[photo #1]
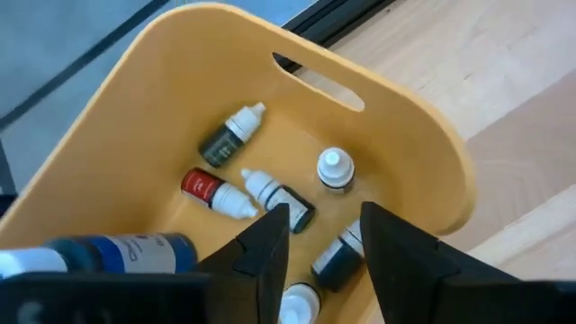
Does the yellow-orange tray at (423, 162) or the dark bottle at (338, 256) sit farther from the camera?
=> The dark bottle.
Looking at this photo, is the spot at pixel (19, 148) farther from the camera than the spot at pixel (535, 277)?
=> Yes.
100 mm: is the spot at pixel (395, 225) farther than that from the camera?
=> No.
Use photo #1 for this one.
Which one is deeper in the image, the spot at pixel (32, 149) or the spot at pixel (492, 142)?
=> The spot at pixel (32, 149).
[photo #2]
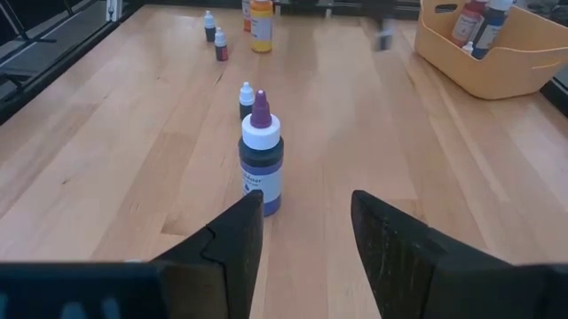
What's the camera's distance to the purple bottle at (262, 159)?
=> 207 mm.
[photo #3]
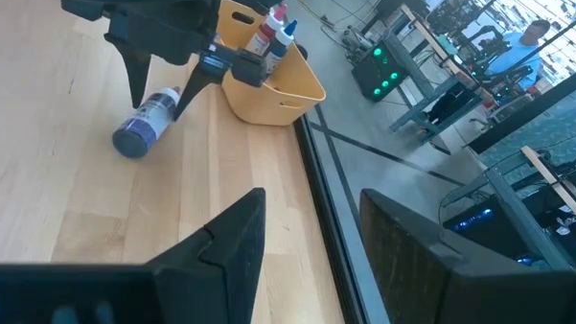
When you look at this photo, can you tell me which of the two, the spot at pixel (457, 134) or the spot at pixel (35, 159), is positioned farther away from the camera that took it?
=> The spot at pixel (457, 134).
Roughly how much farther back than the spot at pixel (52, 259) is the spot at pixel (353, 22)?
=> 3594 mm.
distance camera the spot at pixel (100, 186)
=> 269 mm.
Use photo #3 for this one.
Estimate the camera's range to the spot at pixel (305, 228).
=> 395 mm.
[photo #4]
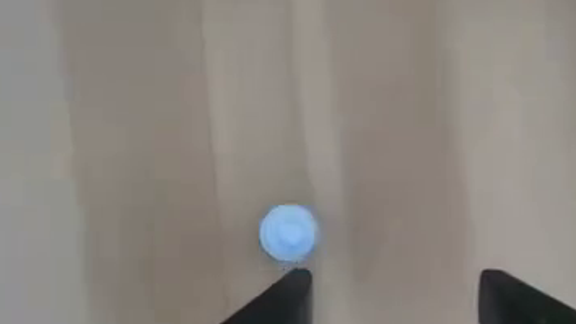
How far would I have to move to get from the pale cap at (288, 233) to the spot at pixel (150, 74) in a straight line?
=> 74 mm.
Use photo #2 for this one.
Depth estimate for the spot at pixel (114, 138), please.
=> 319 mm.
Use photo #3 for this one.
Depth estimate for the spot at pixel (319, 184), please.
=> 438 mm.
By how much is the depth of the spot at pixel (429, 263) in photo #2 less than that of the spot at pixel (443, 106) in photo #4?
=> 138 mm.
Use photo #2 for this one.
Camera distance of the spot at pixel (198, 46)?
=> 484 mm.
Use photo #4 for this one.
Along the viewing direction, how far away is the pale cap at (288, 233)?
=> 191 mm.
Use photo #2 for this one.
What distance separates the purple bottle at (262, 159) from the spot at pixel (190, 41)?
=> 383 mm.
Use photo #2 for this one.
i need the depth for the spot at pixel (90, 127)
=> 332 mm.
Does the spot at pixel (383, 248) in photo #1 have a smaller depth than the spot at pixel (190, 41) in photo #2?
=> Yes.
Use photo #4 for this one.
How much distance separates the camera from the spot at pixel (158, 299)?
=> 188 mm.
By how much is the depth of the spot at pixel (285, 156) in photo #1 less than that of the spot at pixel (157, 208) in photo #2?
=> 79 mm.
